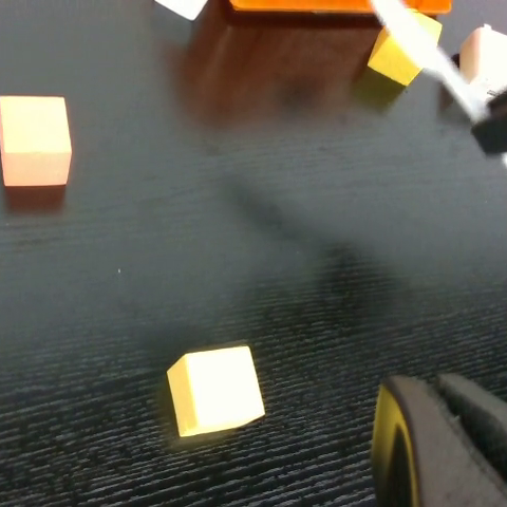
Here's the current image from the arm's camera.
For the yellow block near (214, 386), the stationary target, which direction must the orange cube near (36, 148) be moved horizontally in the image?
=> right
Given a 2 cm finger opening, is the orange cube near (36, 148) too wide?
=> yes
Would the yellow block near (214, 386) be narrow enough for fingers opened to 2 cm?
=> no
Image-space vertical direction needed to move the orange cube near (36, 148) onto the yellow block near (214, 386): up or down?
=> down
